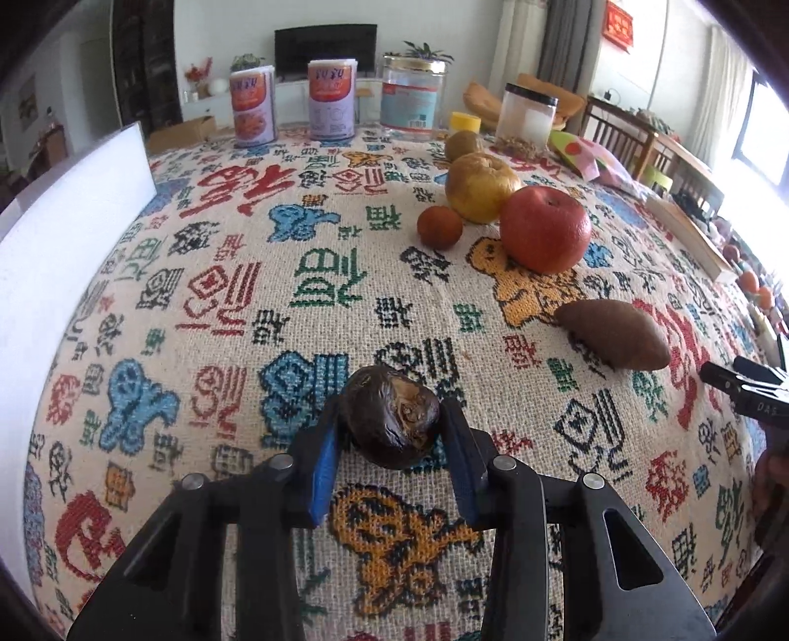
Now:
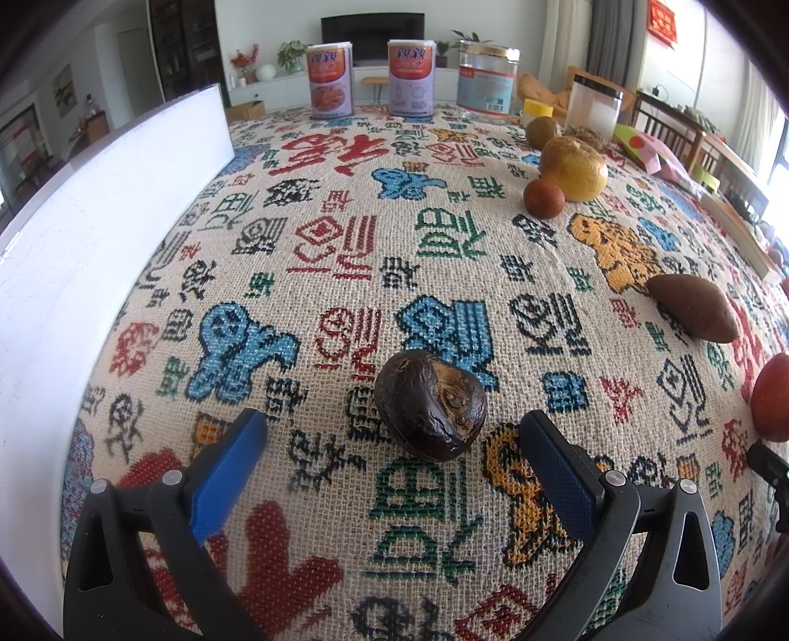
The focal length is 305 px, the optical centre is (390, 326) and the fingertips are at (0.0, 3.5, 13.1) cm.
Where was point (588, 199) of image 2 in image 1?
[498, 219]
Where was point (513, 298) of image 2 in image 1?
[380, 347]
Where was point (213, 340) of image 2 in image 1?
[117, 396]
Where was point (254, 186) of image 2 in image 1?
[165, 230]
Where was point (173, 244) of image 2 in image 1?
[94, 295]
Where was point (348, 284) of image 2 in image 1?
[223, 341]
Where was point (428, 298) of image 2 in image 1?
[292, 353]
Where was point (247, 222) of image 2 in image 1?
[152, 273]
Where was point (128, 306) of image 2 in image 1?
[59, 358]
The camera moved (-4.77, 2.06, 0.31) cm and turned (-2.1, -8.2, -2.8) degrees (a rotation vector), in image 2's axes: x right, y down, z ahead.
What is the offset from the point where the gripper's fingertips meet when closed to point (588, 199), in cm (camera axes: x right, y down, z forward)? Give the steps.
Match in image 1: (498, 219)
Lens distortion: too large to triangulate
Depth ≈ 20.6 cm
Right of the camera ≈ 17.1 cm
Down from the camera ≈ -11.0 cm
Offset = (right, down, depth) - fingertips = (17.1, -11.0, 20.6) - (0.0, 3.5, 13.1) = (17.1, -14.5, 7.5) cm
Between the fingers? no
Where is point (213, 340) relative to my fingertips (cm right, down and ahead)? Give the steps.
Match in image 1: (117, 396)
Lens distortion: too large to triangulate
Depth ≈ 13.7 cm
Right of the camera ≈ -9.0 cm
Down from the camera ≈ 0.7 cm
Offset = (right, down, depth) - fingertips = (-9.0, 0.7, 13.7) - (0.0, 3.5, 13.1) = (-9.0, -2.8, 0.6) cm
Between the fingers? no
